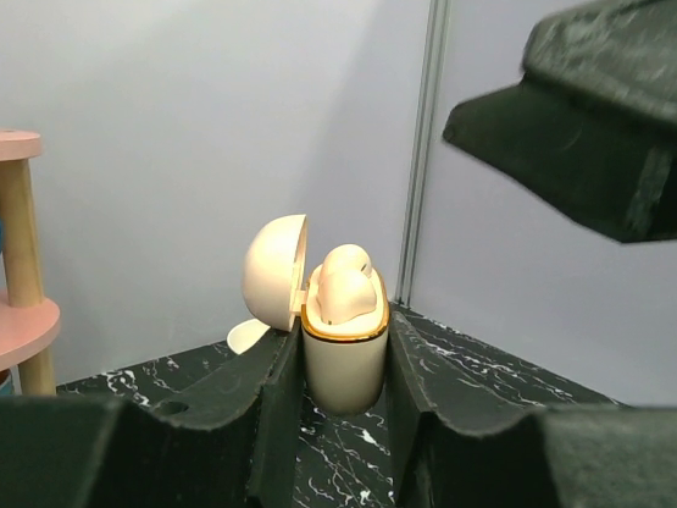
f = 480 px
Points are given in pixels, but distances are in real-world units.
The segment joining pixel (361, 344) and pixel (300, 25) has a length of 78.4 centimetres.
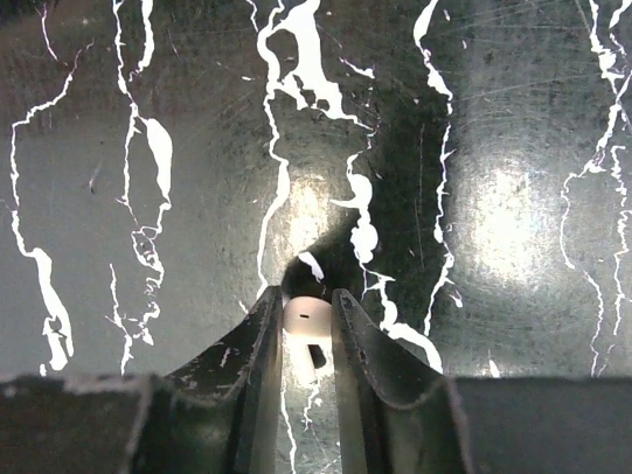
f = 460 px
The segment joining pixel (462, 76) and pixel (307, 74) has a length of 4.5 centimetres.
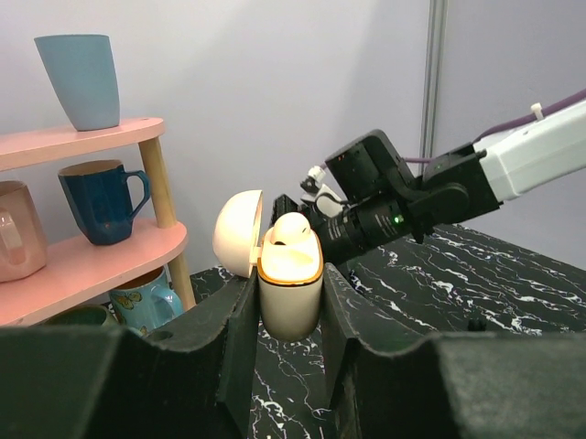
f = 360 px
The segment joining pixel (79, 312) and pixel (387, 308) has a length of 50.0 centimetres.
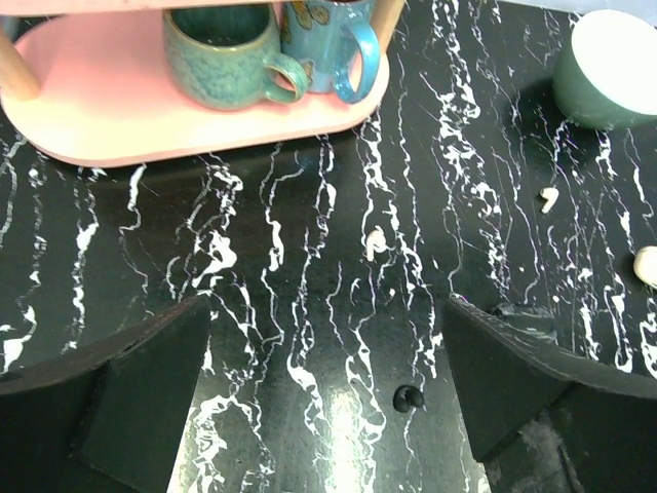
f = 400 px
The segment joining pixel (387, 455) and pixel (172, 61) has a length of 40.2 centimetres.
